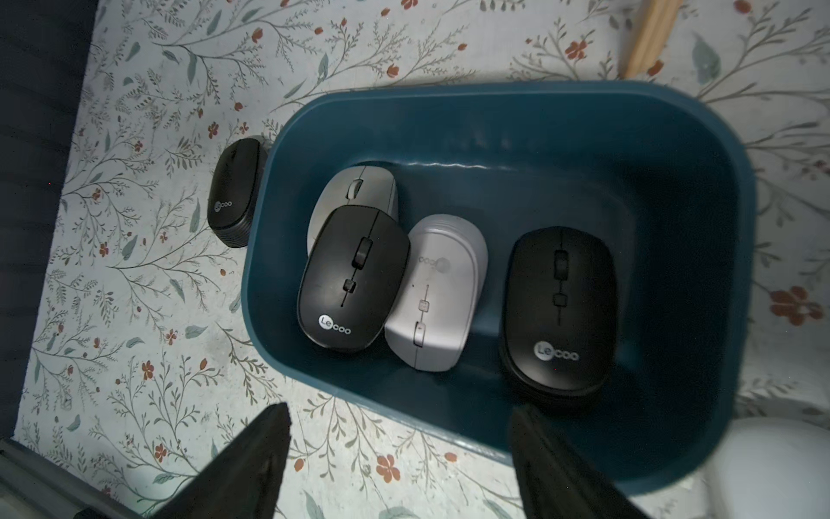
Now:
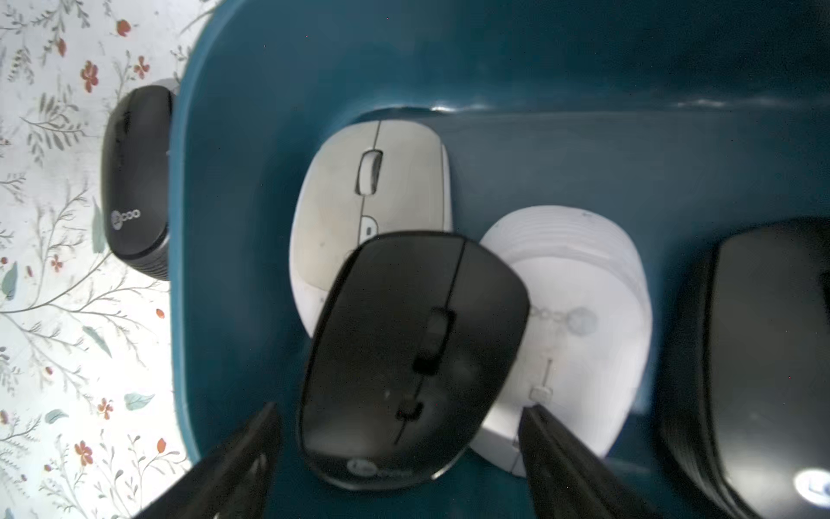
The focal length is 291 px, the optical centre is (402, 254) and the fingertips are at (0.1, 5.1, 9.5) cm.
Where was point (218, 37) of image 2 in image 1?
[297, 121]
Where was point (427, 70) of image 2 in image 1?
[389, 143]
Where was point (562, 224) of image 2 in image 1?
[442, 220]
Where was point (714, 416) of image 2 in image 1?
[505, 319]
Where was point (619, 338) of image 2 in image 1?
[461, 275]
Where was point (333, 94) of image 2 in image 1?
[342, 151]
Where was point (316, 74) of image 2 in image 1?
[334, 142]
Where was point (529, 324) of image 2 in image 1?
[418, 264]
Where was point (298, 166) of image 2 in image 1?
[320, 184]
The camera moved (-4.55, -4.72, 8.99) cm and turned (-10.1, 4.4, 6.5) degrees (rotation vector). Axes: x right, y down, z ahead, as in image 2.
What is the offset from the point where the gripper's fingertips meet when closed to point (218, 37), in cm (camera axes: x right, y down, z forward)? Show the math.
In image 1: (297, 121)
Lens distortion: small, but non-square pixels can throw off triangulation
Depth ≈ 7.5 cm
Right of the camera ≈ -4.8 cm
Down from the camera ≈ -5.3 cm
Offset = (right, down, depth) - fingertips = (-4.8, -5.3, 7.5) - (0.1, 5.1, 9.5) = (-4.9, -10.4, -2.0) cm
Between the fingers? no
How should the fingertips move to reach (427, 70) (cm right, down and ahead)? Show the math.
In image 1: (389, 143)
Lens distortion: small
Without the rotation = (389, 143) rotated by (10.1, -4.4, -6.5) degrees = (347, 82)
Disparity in x = 347 - 427 = -80 px
Pixels from centre = 347 - 402 = -55 px
Depth = (focal length × move right - pixels from centre × move ahead) / disparity = (291 × (-4.55) - (-55) × 8.99) / (-80) = (-1324.05 - (-494.45)) / (-80) = -829.6 / (-80) = 10.4 cm
Right of the camera ≈ 0.9 cm
Down from the camera ≈ -6.2 cm
Offset = (right, down, depth) - fingertips = (0.9, -6.2, 10.4) - (0.1, 5.1, 9.5) = (0.8, -11.3, 0.9) cm
Between the fingers? no
